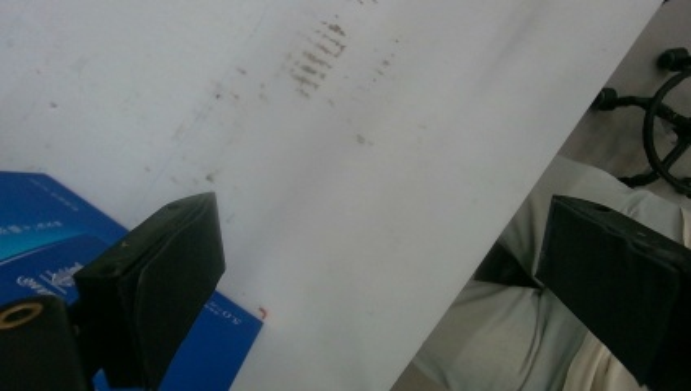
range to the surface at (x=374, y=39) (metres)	0.327
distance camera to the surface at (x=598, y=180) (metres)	0.476
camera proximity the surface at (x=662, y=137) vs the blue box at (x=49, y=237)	blue box at (x=49, y=237)
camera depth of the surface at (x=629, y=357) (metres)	0.069
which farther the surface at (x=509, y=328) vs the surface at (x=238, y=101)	surface at (x=509, y=328)
